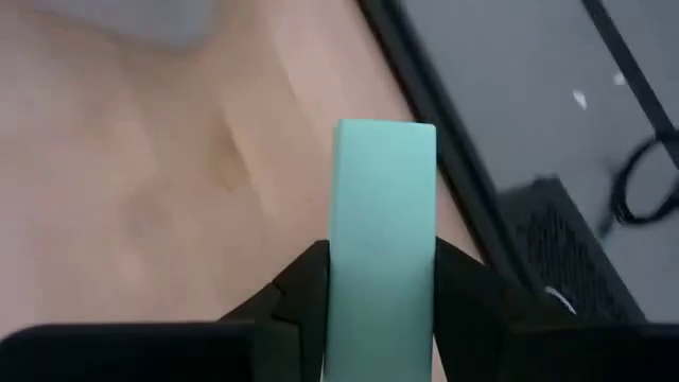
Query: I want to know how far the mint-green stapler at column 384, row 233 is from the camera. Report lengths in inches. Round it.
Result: 4 inches
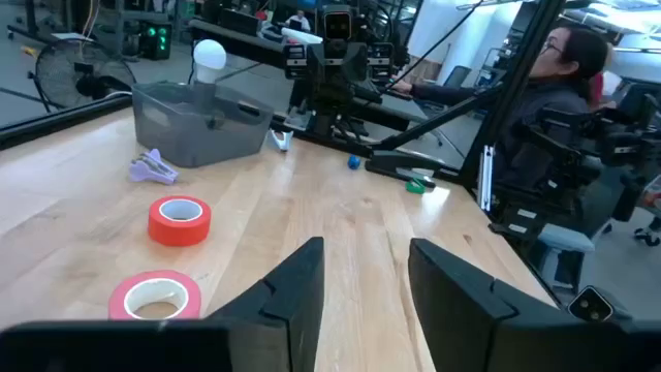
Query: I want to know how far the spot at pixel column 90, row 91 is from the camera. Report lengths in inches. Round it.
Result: 88 inches
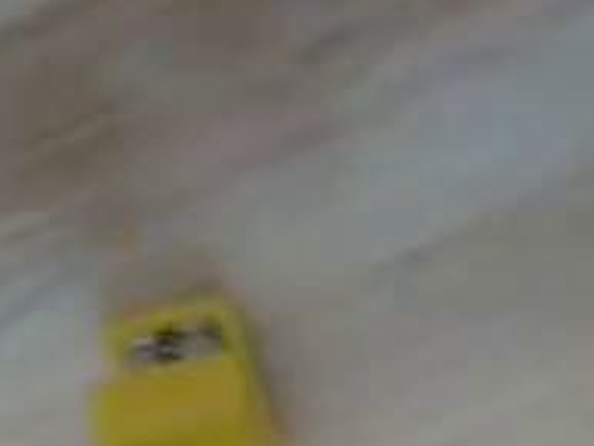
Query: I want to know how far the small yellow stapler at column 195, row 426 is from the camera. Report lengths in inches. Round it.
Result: 4 inches
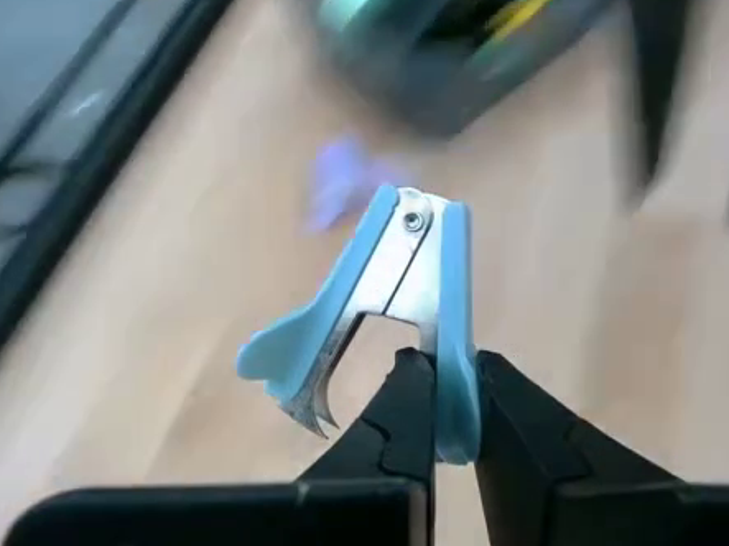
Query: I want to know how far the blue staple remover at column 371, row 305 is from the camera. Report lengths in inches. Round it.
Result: 4 inches
